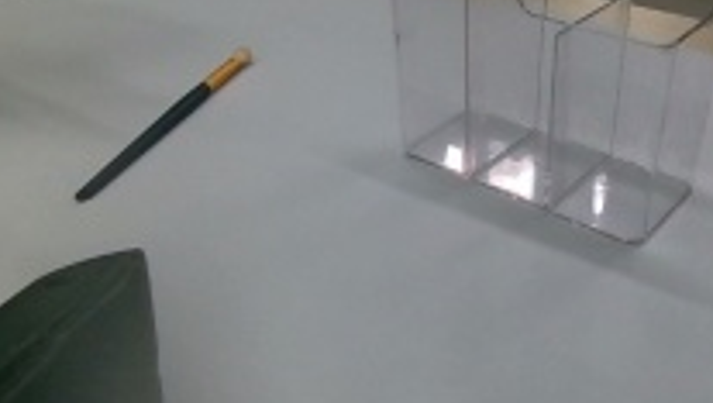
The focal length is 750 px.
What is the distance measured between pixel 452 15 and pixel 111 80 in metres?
0.241

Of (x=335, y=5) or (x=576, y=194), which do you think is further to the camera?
(x=335, y=5)

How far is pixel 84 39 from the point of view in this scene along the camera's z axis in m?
0.516

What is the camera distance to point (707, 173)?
0.322m

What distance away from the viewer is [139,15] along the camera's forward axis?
21.53 inches

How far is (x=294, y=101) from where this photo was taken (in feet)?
1.372

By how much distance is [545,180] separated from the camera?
0.989 feet

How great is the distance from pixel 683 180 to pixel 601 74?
72 millimetres

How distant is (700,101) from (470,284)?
0.378ft

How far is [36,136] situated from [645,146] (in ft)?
1.005

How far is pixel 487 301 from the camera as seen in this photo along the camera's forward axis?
0.886 ft

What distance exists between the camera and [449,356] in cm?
24.9

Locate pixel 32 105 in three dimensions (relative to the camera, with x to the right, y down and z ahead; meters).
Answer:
(-0.177, -0.053, 0.440)

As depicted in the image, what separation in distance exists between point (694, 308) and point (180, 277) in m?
0.193

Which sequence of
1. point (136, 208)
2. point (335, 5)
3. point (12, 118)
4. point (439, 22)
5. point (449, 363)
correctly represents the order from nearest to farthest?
point (449, 363), point (439, 22), point (136, 208), point (12, 118), point (335, 5)

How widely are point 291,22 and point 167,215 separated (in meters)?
0.223

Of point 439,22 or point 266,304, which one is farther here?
point 439,22

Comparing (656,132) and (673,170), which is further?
(673,170)

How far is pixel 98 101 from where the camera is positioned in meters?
0.437

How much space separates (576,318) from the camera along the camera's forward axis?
10.12 inches

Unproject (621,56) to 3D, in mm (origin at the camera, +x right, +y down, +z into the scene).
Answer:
(91, -50, 249)

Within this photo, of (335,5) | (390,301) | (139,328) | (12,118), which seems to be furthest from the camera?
(335,5)

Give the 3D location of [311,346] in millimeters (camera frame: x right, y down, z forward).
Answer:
(-14, 50, 260)
